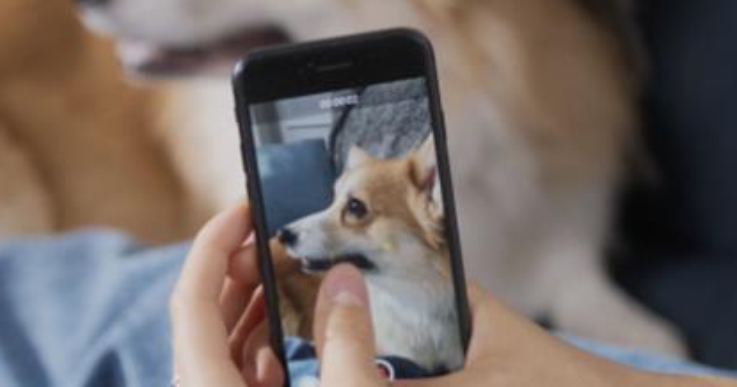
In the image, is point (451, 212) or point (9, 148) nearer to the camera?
point (451, 212)

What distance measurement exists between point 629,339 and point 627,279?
0.12 metres

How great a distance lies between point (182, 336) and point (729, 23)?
27.1 inches

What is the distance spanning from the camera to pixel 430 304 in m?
0.55

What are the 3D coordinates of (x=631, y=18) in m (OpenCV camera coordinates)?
(0.25, -0.17, 1.09)

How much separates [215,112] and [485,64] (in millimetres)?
313

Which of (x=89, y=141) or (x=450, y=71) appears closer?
(x=450, y=71)

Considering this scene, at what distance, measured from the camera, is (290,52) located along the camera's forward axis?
1.70ft

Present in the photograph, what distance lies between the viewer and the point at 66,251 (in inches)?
32.6

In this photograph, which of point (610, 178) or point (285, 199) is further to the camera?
point (610, 178)

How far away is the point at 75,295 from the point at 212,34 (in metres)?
0.38

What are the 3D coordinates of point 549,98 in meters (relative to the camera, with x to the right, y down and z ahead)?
(0.18, -0.10, 1.14)

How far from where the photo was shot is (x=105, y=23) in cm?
107

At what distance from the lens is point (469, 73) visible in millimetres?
1092

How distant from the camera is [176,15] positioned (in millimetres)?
1063

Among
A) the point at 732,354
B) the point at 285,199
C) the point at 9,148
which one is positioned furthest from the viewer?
the point at 9,148

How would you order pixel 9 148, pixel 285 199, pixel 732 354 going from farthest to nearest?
pixel 9 148
pixel 732 354
pixel 285 199

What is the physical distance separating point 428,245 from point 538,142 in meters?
0.63

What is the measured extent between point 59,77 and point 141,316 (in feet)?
2.06

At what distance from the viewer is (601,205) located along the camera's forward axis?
3.89 ft

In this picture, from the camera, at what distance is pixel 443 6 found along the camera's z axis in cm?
107

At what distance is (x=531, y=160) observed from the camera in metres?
1.16

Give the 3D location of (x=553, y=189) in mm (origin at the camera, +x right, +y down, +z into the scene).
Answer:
(192, -5, 1187)
